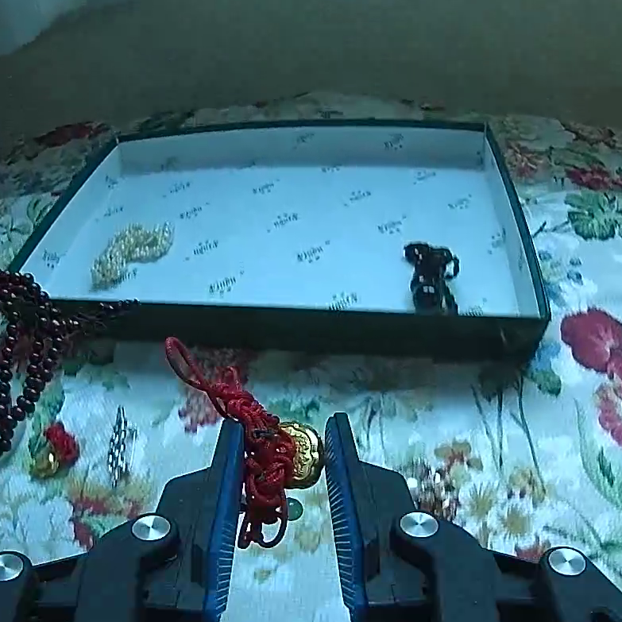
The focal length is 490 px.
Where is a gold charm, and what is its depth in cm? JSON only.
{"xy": [308, 461], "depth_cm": 11.9}
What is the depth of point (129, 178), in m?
0.420
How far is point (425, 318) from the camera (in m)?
0.224
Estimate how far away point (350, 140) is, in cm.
38.0
